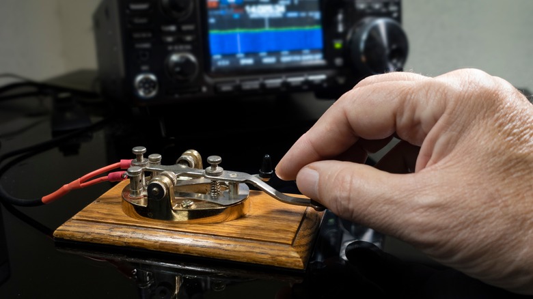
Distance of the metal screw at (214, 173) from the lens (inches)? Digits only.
16.9
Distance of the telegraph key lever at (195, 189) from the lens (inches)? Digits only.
17.5
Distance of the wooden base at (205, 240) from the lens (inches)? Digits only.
15.6
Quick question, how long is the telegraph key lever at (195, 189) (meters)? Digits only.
0.108
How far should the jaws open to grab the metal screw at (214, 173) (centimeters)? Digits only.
0.9
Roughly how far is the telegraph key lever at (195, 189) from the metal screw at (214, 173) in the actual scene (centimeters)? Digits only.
2.1
